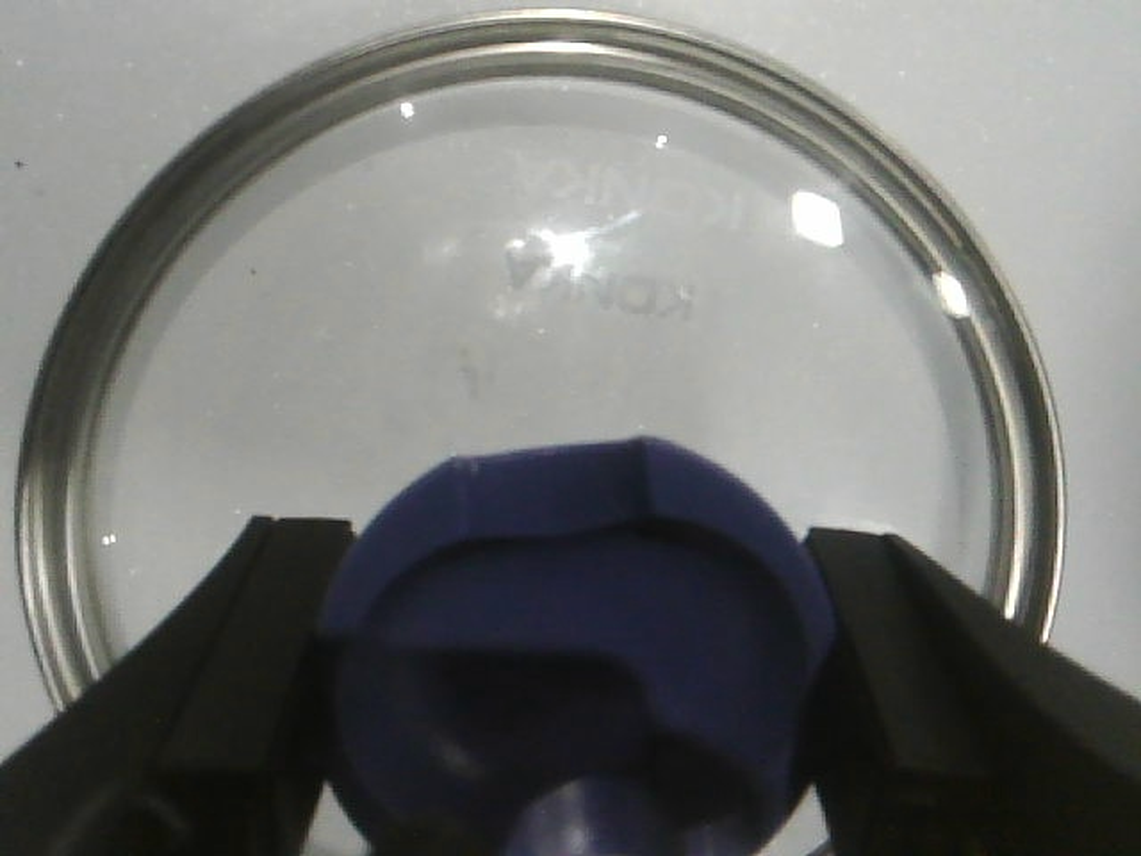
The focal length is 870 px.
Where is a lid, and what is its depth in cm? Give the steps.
Location: (492, 232)
Edges: (42, 374), (1015, 307)
Apparent size = sqrt((1015 - 42)^2 + (374 - 307)^2) = 975 px
Physical size ≈ 16.3 cm
Depth = focal length * physical size / apparent size = 870 * 16.3 / 975 = 14.5 cm
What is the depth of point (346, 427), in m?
0.15
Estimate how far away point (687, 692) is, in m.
0.09
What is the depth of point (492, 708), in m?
0.08
